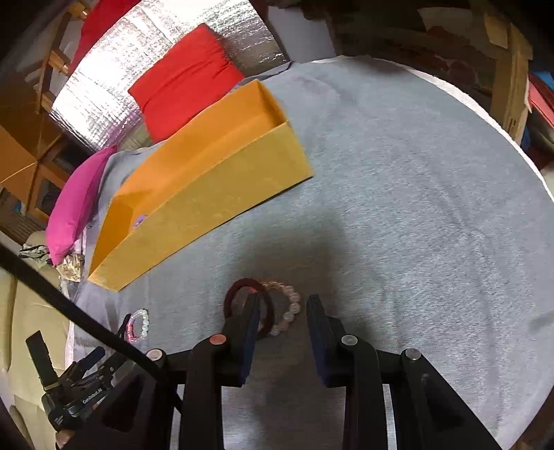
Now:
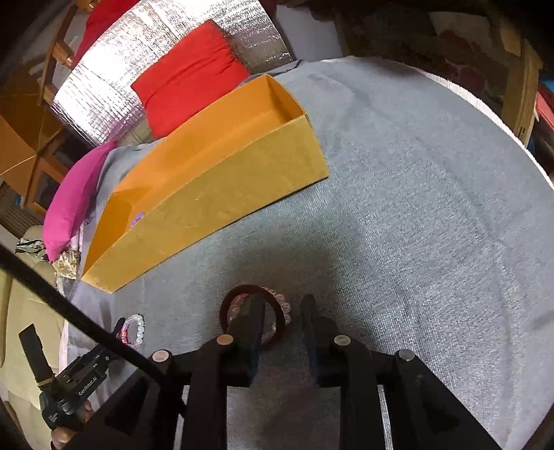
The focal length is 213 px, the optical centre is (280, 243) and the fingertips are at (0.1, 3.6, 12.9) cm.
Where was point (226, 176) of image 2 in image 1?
[220, 178]
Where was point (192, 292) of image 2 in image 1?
[192, 287]
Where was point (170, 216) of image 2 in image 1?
[170, 217]
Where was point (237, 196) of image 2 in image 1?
[230, 196]
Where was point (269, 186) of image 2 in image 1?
[259, 186]
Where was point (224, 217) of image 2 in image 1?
[219, 216]
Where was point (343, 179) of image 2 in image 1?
[327, 178]
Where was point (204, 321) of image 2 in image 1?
[204, 314]
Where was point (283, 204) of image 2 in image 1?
[272, 203]
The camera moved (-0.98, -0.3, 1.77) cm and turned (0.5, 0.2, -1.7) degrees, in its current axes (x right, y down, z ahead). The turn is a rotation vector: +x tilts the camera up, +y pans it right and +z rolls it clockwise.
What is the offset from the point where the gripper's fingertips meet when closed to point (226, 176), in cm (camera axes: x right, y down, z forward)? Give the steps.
In image 1: (220, 178)
Lens distortion: small
Corrected for the turn = (220, 178) rotated by (-0.5, -0.2, 1.7) degrees = (221, 178)
Shift in x = 221 - 226 = -5 px, too small to triangulate
Depth by eye ≈ 14.9 cm
Right of the camera ≈ -4.0 cm
Down from the camera ≈ -5.0 cm
From the fingertips = (right, down, depth) - fingertips = (-4.0, -5.0, 14.9) - (0.1, 3.6, 12.9) = (-4.1, -8.6, 2.0) cm
Between the fingers? no
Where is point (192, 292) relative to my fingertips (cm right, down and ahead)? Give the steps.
In image 1: (192, 287)
Lens distortion: small
Corrected for the turn = (192, 287) rotated by (-0.5, -0.2, 1.7) degrees = (190, 286)
Shift in y = 286 - 292 = -6 px, too small to triangulate
Depth by eye ≈ 18.1 cm
Right of the camera ≈ -8.2 cm
Down from the camera ≈ 4.5 cm
From the fingertips = (right, down, depth) - fingertips = (-8.2, 4.5, 18.1) - (0.1, 3.6, 12.9) = (-8.3, 0.9, 5.2) cm
Between the fingers? no
